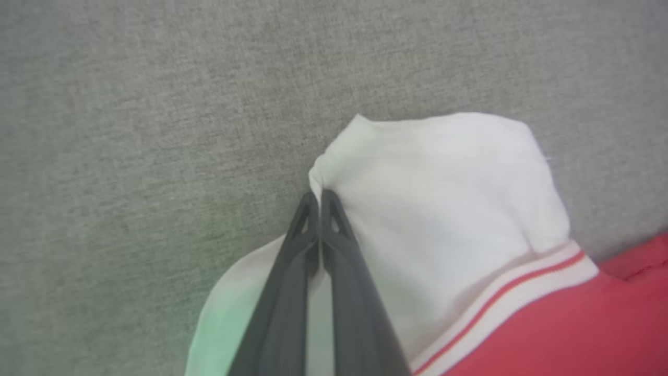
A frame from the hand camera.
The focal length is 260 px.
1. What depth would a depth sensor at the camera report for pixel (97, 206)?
Around 3.6 inches
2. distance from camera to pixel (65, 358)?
Around 3.5 inches
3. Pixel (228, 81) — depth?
Around 3.7 inches
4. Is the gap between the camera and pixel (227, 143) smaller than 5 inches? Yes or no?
Yes
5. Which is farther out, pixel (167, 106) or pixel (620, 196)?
Pixel (620, 196)
